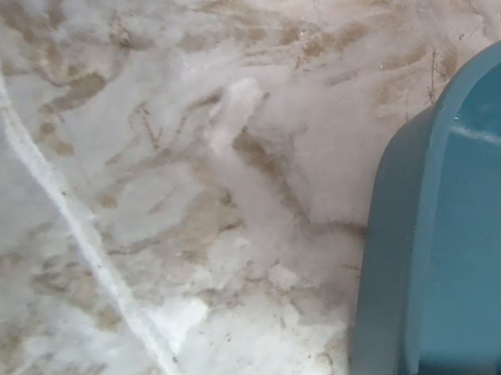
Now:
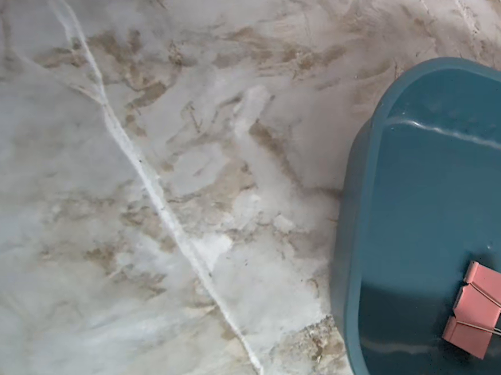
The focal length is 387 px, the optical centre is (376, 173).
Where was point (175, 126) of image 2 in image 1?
[119, 139]
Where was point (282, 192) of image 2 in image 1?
[281, 232]
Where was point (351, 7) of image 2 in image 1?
out of view
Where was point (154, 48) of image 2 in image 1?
[86, 22]
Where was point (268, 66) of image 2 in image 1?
[260, 50]
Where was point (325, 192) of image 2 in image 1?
[342, 228]
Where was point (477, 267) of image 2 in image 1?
out of view
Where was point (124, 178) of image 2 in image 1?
[38, 221]
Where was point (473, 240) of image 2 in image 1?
out of view
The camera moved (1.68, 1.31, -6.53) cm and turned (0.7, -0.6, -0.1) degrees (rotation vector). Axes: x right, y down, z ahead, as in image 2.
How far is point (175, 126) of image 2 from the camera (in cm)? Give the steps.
In image 1: (119, 139)
Lens distortion: small
Corrected for the turn = (119, 139) rotated by (-0.7, 0.6, 0.1) degrees = (125, 144)
Parallax in x = 125 - 175 = -50 px
Pixels from centre = 125 - 376 = -251 px
Depth = (focal length * move right - pixels from centre * move ahead) / parallax = (387 * 1.68 - (-251) * (-6.53)) / (-50) = (650.16 - 1639.03) / (-50) = -988.87 / (-50) = 19.8 cm
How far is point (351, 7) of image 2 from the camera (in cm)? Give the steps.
In image 1: out of view, so can't triangulate
Depth by eye: about 24.4 cm
